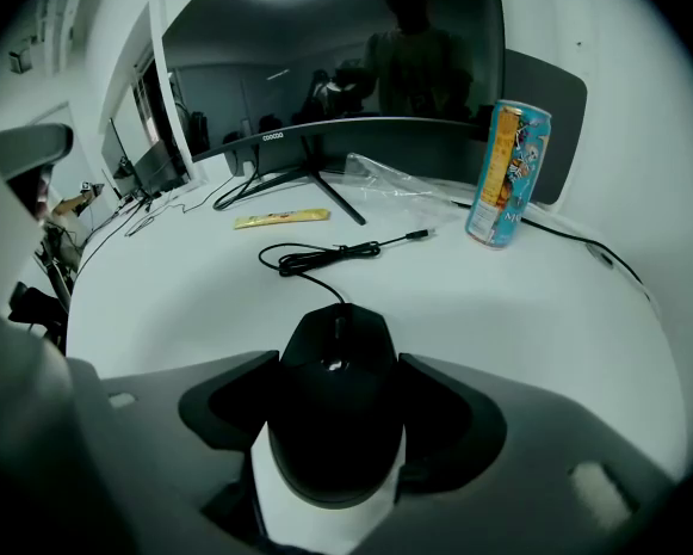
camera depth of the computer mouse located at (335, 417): 7.3 cm
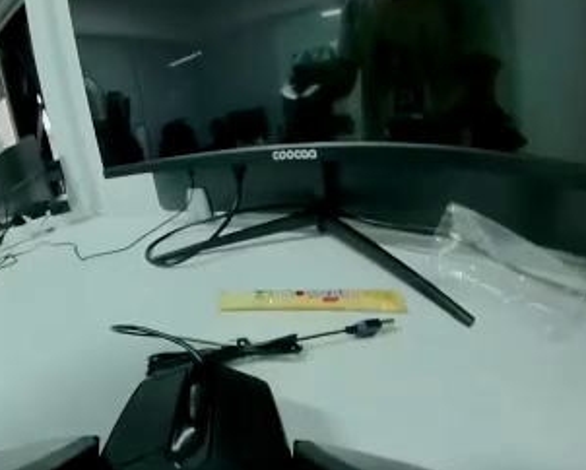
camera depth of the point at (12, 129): 102.1 cm
